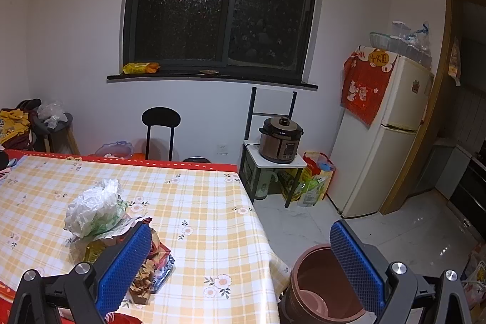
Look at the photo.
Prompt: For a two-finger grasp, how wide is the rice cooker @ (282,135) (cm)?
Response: 25.5 cm.

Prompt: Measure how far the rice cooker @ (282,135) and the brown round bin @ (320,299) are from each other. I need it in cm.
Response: 98.4 cm.

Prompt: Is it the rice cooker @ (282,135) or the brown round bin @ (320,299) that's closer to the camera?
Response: The brown round bin.

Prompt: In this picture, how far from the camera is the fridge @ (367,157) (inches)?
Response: 55.1 in.

